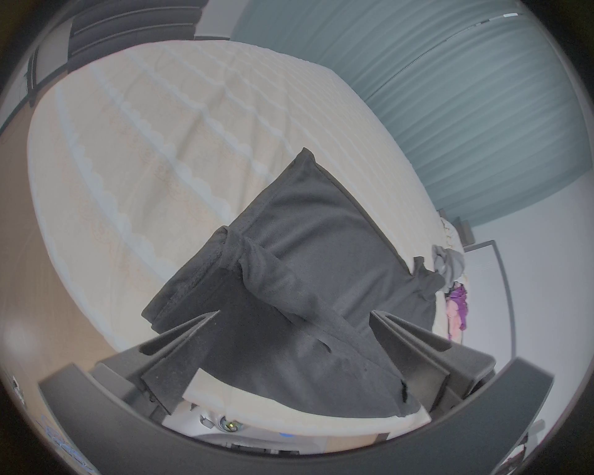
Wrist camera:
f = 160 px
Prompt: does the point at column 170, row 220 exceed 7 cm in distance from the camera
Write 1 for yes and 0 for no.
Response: 1

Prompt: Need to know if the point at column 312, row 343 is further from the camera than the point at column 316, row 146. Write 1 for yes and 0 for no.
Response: 0

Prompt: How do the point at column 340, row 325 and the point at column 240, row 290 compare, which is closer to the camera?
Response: The point at column 240, row 290, I think.

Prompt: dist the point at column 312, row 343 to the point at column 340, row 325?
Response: Approximately 3.9 cm.

